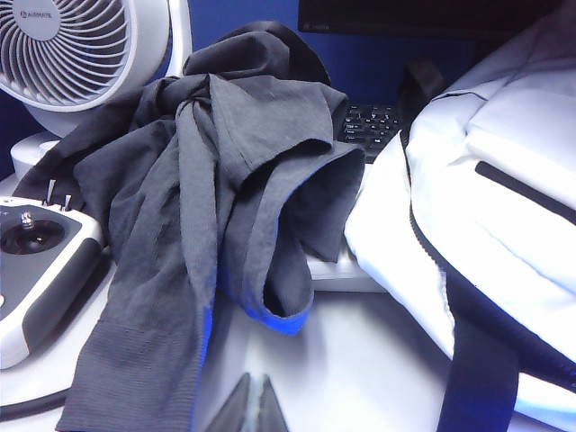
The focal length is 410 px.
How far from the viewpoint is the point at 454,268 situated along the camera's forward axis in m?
0.246

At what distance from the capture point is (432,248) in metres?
0.256

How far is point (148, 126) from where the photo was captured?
1.140 feet

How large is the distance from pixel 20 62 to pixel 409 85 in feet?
1.442

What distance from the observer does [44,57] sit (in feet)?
1.353

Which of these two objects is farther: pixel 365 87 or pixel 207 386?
pixel 365 87

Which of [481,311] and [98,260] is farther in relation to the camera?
[98,260]

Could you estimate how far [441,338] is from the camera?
9.56 inches

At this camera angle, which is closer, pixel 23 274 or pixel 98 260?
pixel 23 274

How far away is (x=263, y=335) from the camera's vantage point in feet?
1.011

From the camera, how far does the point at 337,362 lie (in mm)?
290

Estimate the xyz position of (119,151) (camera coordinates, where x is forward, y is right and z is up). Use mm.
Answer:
(352, -152, 56)

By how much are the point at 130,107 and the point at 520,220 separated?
1.076 ft

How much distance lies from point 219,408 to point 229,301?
0.313 feet

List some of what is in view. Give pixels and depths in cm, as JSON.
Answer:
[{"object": "black keyboard", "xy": [369, 122], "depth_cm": 54.4}, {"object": "gray-and-white controller", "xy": [40, 261], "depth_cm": 30.2}, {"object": "gray clothes", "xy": [216, 206], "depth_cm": 26.3}, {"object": "white table", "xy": [360, 359], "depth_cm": 29.2}]

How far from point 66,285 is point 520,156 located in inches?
12.62

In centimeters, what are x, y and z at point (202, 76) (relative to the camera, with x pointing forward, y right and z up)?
(32.8, -7.4, 11.3)

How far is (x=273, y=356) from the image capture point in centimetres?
29.2
